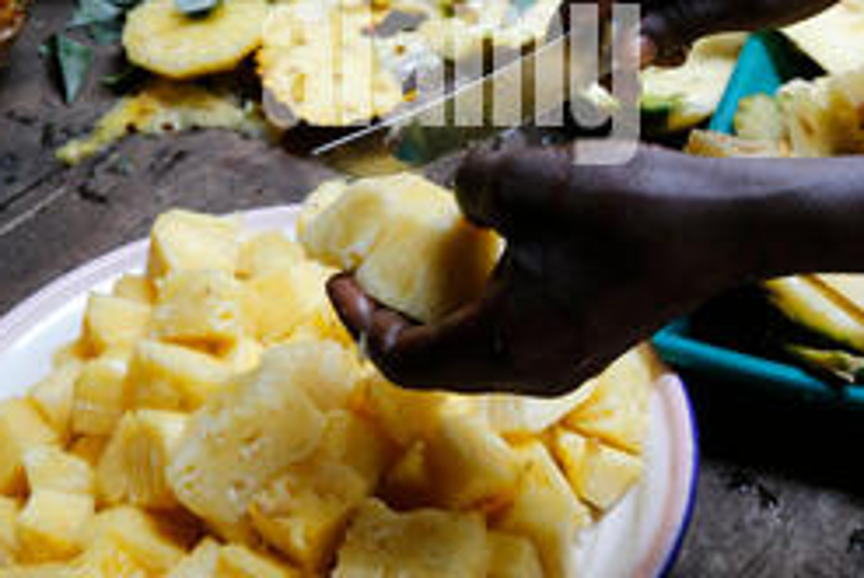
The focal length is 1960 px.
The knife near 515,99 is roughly 27 millimetres across.
